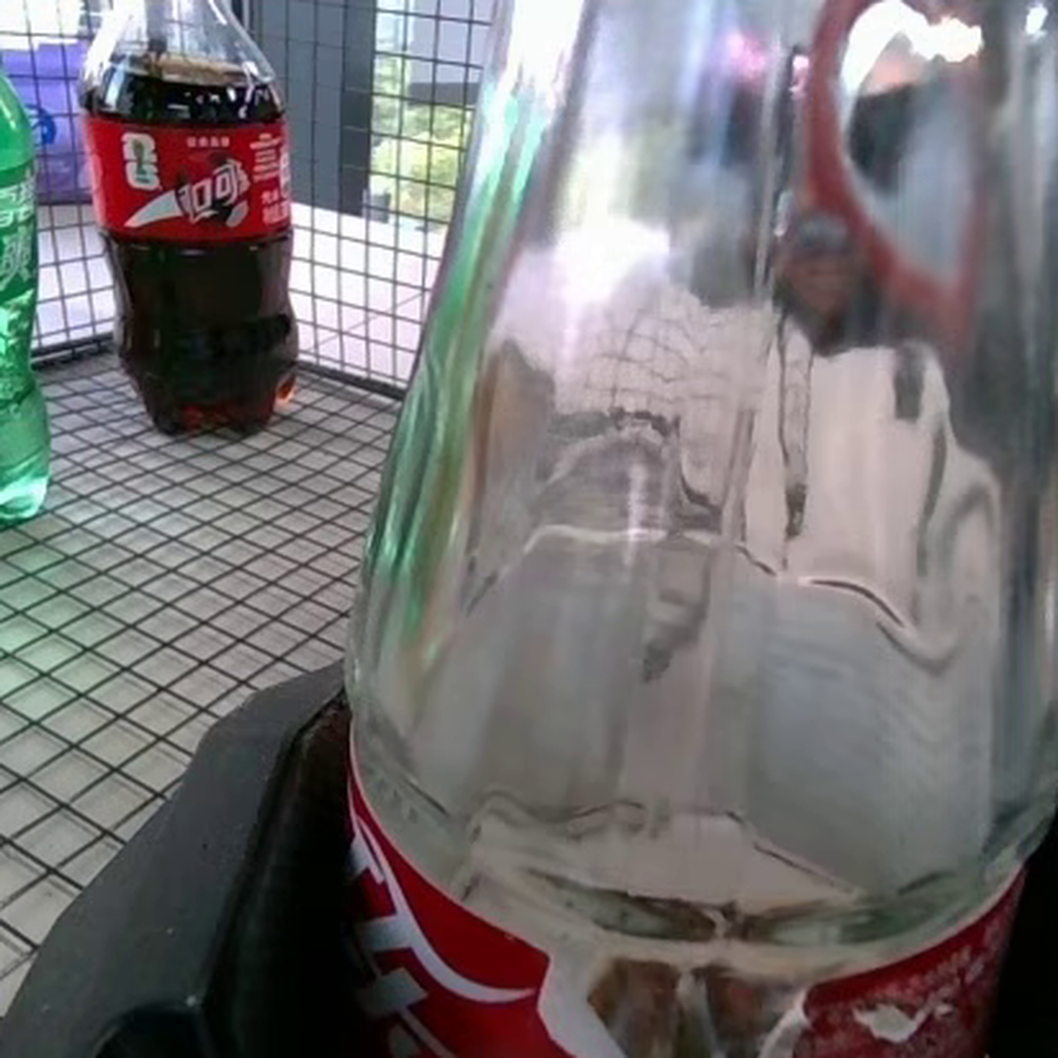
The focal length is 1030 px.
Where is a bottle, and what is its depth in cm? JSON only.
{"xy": [181, 104], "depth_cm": 28.5}
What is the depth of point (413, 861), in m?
0.063
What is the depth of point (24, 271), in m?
0.247
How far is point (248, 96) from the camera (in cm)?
29.3
